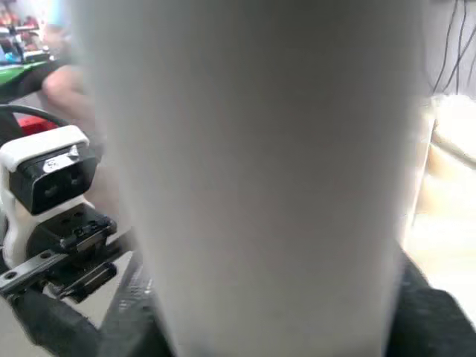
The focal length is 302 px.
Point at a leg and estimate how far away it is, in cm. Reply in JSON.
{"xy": [253, 171], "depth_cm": 4.8}
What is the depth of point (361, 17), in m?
0.039
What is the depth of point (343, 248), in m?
0.053
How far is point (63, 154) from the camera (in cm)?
18.1
